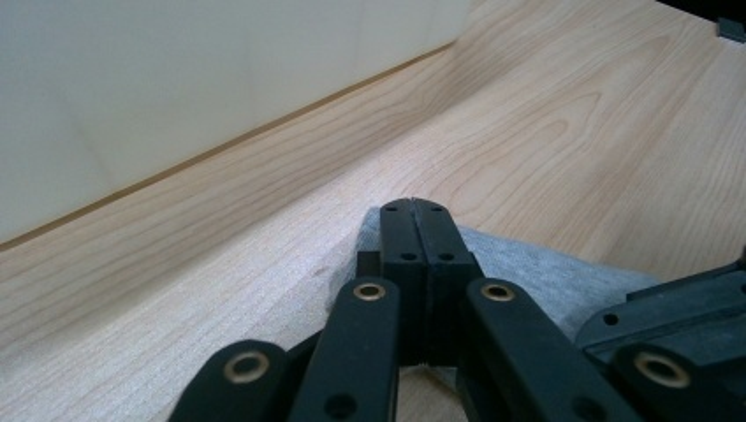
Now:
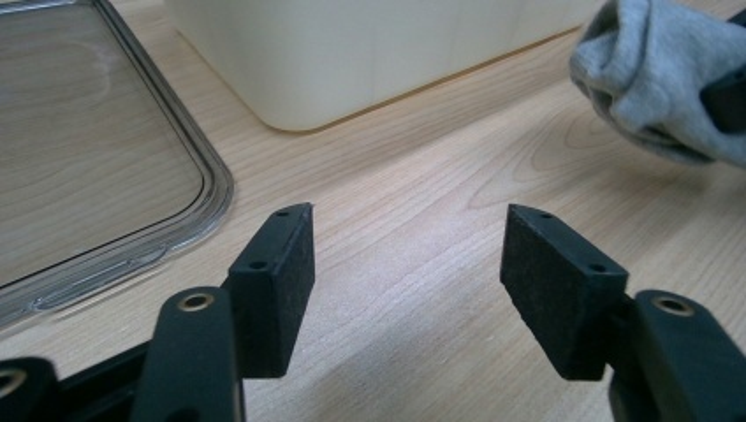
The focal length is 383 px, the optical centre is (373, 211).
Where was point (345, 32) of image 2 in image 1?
out of view
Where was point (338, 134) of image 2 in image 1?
[48, 250]
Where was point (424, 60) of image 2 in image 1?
[204, 115]
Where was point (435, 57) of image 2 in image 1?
[224, 107]
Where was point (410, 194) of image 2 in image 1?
[142, 377]
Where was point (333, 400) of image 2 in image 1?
out of view
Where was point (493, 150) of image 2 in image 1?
[306, 260]
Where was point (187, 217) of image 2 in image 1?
out of view
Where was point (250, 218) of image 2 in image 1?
out of view
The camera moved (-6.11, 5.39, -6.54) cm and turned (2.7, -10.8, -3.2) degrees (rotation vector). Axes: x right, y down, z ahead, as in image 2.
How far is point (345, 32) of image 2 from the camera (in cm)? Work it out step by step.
In image 1: out of view, so can't triangulate
Depth by eye ≈ 16.9 cm
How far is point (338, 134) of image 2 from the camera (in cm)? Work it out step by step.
In image 1: (48, 250)
Lens distortion: small
Without the rotation = (48, 250) rotated by (-2.7, 10.8, 3.2) degrees = (153, 248)
Parallax in x = 153 - 338 = -185 px
Pixels from centre = 153 - 373 = -220 px
Depth = (focal length · move right - pixels from centre · move ahead) / parallax = (383 · (-6.11) - (-220) · (-6.54)) / (-185) = (-2340.13 - 1438.8) / (-185) = -3778.93 / (-185) = 20.4 cm
